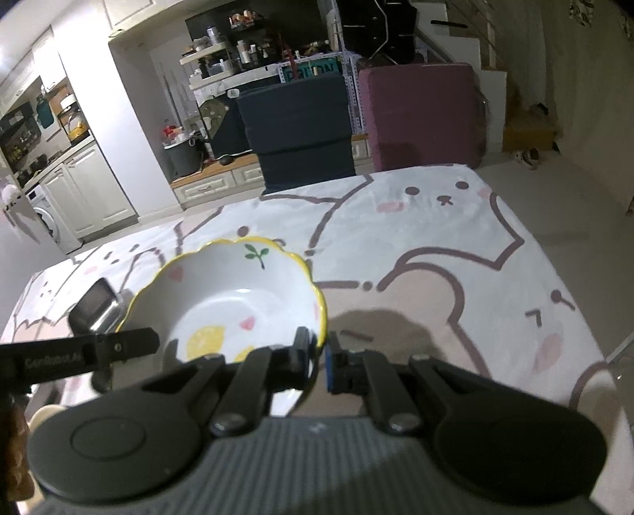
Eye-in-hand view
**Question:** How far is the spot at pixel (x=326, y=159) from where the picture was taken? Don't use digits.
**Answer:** one hundred six centimetres

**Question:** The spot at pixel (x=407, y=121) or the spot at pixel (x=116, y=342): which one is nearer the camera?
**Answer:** the spot at pixel (x=116, y=342)

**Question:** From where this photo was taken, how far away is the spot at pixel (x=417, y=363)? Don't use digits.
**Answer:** eight centimetres

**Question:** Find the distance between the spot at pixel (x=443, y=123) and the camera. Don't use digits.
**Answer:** one hundred fifty-five centimetres

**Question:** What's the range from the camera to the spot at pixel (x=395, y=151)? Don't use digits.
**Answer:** one hundred sixty-four centimetres

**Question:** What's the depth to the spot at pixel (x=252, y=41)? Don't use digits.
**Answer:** one hundred forty-four centimetres

